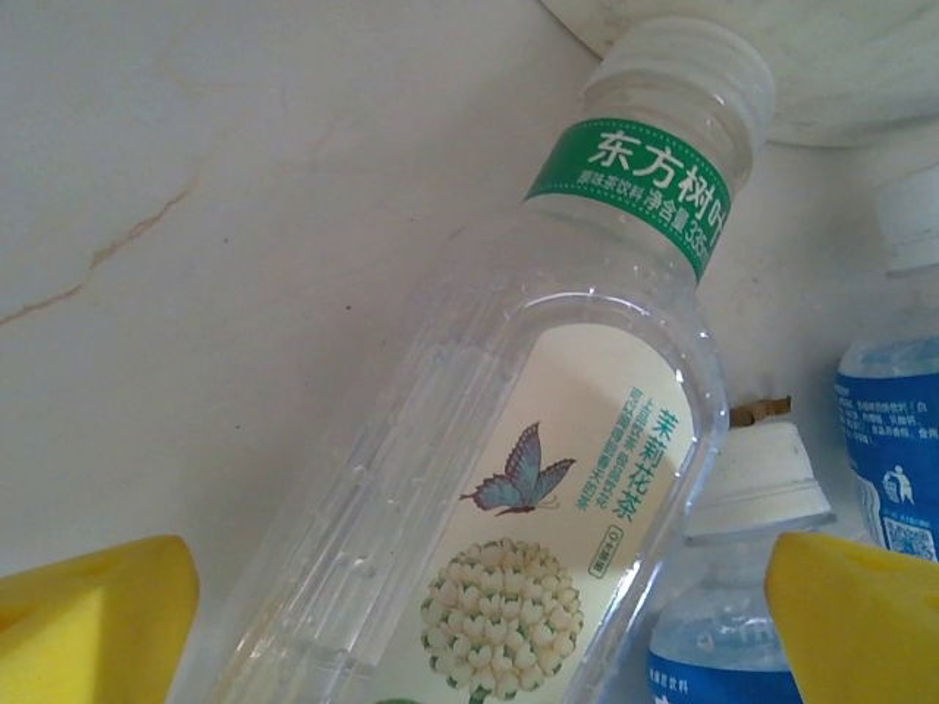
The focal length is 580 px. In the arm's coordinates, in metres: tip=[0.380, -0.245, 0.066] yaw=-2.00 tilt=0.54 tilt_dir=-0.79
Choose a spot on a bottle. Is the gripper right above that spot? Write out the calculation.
Bottle: at (496, 519)
Where the gripper would land: (479, 565)
Gap right in the picture ≈ -0.001 m
Gap up in the picture ≈ 0.011 m
Picture right, in the arm's axes = (cos(yaw), sin(yaw)) = (cos(-2.00), sin(-2.00)) = (-0.416, -0.909)
Picture up, in the arm's axes = (-sin(yaw), cos(yaw)) = (0.909, -0.416)
Move = gap right * picture right + gap up * picture up = -0.001 * (-0.416, -0.909) + 0.011 * (0.909, -0.416) = (0.010, -0.004) m
New position = tip + move = (0.380, -0.245) + (0.010, -0.004) = (0.390, -0.249) m
Distance to move = sqrt(0.010^2 + (-0.004)^2) = 0.011 m
Lined up (within 0.02 m)? 0.011 < 0.02, so yes
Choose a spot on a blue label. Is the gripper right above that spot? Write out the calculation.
Blue label: at (888, 414)
Where the gripper would land: (479, 565)
Gap right in the picture ≈ 0.097 m
Gap up in the picture ≈ 0.022 m
Picture right, in the arm's axes = (cos(yaw), sin(yaw)) = (cos(-2.00), sin(-2.00)) = (-0.416, -0.909)
Picture up, in the arm's axes = (-sin(yaw), cos(yaw)) = (0.909, -0.416)
Move = gap right * picture right + gap up * picture up = 0.097 * (-0.416, -0.909) + 0.022 * (0.909, -0.416) = (-0.020, -0.097) m
New position = tip + move = (0.380, -0.245) + (-0.020, -0.097) = (0.360, -0.342) m
Distance to move = sqrt((-0.020)^2 + (-0.097)^2) = 0.099 m
Lined up (within 0.02 m)? 0.099 >= 0.02, so no
